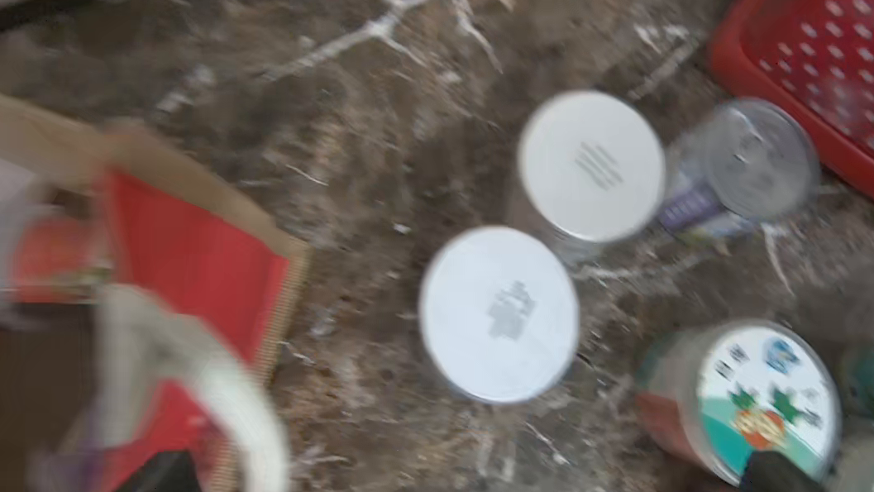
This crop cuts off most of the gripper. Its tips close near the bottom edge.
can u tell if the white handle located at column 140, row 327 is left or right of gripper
left
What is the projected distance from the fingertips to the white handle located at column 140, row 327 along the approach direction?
approx. 5.1 cm
